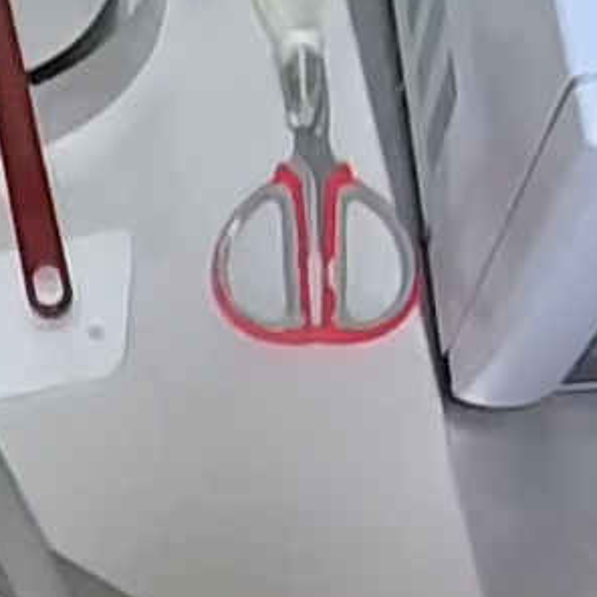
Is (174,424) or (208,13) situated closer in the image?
(174,424)

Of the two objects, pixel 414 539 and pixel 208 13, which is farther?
pixel 208 13

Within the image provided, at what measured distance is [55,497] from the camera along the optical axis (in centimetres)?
60.5

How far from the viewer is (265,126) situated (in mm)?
687

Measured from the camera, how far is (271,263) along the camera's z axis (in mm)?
654

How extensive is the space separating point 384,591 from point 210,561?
0.078 m

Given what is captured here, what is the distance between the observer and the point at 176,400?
62.4 centimetres

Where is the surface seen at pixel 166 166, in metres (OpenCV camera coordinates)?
(-0.067, -0.066, 0.678)

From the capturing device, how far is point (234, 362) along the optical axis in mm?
632

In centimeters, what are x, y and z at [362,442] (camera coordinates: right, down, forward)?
(2.9, 6.7, 62.0)

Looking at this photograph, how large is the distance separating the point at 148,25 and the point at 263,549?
11.31 inches

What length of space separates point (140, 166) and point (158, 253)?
1.98 inches

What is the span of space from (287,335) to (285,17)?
0.173 metres

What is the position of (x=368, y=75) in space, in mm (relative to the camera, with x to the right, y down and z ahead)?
(36, -116, 718)

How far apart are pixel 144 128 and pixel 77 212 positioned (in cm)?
5.9

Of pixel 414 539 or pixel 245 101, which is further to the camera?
pixel 245 101

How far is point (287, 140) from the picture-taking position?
2.245 feet

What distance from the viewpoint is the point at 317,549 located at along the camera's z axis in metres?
0.600

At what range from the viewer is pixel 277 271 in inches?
25.71

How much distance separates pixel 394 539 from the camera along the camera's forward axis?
0.604m

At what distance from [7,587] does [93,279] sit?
0.508 ft
